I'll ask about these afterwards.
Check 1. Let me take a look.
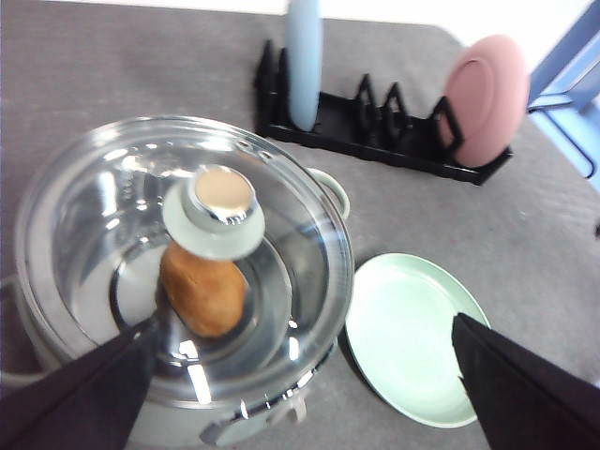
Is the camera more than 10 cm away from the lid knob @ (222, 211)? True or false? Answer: True
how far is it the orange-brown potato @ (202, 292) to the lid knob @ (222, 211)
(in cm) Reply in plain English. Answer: A straight line from the orange-brown potato @ (202, 292) to the lid knob @ (222, 211) would be 9.7 cm long.
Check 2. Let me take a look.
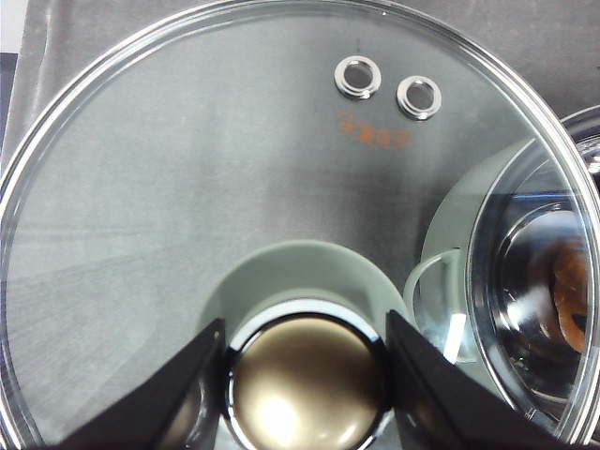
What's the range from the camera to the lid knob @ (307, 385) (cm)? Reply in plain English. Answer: The range from the camera to the lid knob @ (307, 385) is 7.9 cm.
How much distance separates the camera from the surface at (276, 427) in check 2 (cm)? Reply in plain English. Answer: The camera is separated from the surface at (276, 427) in check 2 by 7.6 cm.
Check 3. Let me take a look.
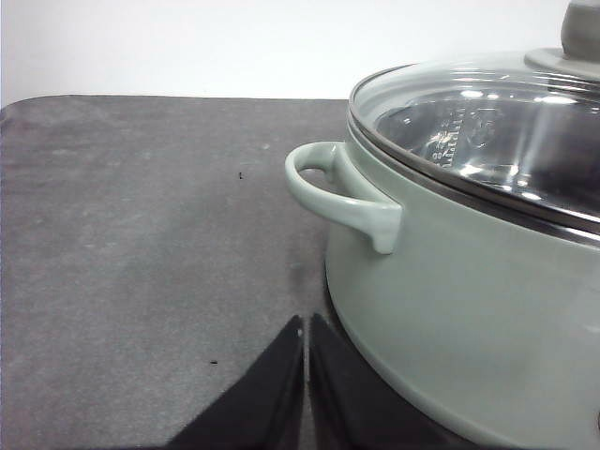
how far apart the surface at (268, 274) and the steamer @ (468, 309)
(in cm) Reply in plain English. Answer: The distance from the surface at (268, 274) to the steamer @ (468, 309) is 19.1 cm.
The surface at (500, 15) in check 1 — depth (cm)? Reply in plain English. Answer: The scene depth at the surface at (500, 15) in check 1 is 117.8 cm.
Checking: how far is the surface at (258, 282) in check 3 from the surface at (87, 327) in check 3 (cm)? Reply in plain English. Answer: As the crow flies, the surface at (258, 282) in check 3 to the surface at (87, 327) in check 3 is 11.8 cm.
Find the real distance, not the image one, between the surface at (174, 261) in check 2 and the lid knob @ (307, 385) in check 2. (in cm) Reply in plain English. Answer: From the surface at (174, 261) in check 2 to the lid knob @ (307, 385) in check 2 it is 36.9 cm.
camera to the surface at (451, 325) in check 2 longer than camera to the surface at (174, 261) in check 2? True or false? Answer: False
